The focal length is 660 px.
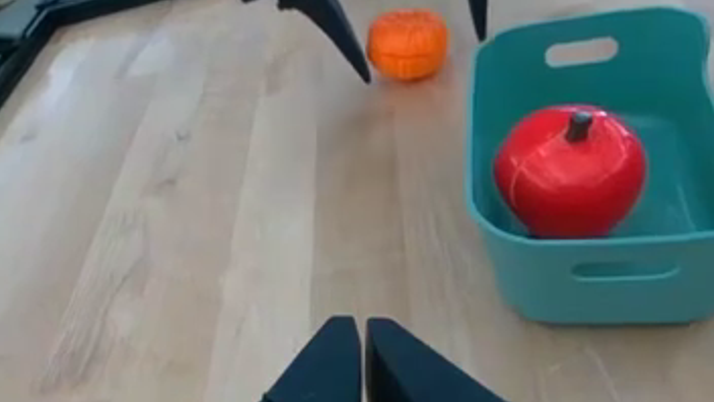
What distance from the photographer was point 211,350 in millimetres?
295

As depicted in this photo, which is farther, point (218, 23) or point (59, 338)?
point (218, 23)

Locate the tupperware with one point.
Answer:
[625, 273]

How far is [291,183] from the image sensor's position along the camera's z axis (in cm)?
37.7

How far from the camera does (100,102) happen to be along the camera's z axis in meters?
0.508

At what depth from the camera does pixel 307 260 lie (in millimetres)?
326

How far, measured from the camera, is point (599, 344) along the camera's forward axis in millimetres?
257

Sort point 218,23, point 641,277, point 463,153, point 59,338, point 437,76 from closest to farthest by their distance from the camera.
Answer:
point 641,277 < point 59,338 < point 463,153 < point 437,76 < point 218,23

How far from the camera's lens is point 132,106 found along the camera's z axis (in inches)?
19.39

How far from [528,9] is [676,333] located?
27.4 cm

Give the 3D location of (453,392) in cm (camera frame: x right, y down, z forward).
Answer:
(1.1, 2.3, 7.7)

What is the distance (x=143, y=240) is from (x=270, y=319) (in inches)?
4.35

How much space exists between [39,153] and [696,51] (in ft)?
1.381

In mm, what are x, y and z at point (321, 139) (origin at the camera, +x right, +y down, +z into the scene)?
(-22, -37, 404)

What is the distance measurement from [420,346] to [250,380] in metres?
0.201

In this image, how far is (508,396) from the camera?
24.8 centimetres

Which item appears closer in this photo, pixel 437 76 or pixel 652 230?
pixel 652 230

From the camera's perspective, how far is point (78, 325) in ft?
1.074
